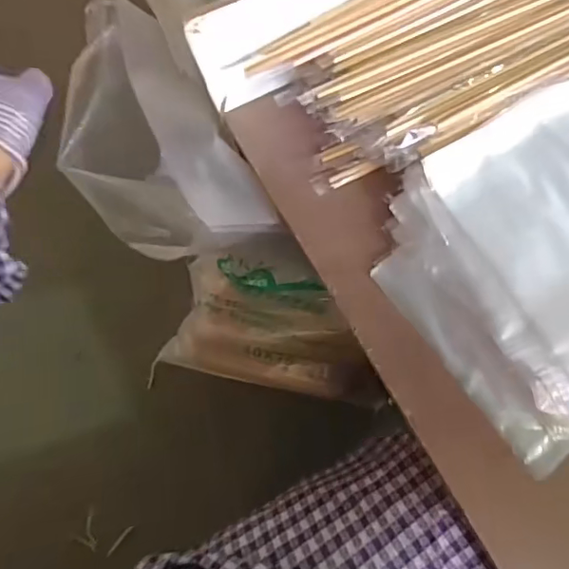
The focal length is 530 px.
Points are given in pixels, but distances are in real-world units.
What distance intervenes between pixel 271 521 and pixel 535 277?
0.919 feet

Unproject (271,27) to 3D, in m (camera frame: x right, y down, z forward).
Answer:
(-0.008, -0.213, 0.439)

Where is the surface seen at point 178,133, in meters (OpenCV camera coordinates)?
(-0.089, -0.135, 0.495)

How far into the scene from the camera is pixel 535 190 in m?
0.388

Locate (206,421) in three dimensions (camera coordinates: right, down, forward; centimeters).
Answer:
(-11.7, 22.1, 94.4)

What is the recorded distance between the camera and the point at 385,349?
1.362ft

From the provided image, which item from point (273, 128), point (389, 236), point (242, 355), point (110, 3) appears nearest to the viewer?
point (389, 236)

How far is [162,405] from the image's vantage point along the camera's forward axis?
0.962m

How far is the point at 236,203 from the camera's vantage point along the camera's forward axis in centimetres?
46.5

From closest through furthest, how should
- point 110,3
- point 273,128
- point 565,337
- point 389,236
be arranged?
1. point 565,337
2. point 389,236
3. point 273,128
4. point 110,3

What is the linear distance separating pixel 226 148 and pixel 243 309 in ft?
1.248

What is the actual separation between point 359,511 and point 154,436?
60.1 centimetres

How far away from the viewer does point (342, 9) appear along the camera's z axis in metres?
0.442

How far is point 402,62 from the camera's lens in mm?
427

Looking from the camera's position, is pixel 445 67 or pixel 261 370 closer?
pixel 445 67

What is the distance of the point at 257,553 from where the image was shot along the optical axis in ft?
1.402

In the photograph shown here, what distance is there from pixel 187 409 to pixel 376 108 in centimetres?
67.9

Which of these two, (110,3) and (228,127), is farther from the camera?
(110,3)

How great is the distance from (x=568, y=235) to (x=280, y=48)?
0.282 metres

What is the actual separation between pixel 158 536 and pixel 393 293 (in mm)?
660

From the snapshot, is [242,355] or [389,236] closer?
[389,236]

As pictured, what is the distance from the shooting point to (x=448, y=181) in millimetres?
394

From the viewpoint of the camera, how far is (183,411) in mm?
957
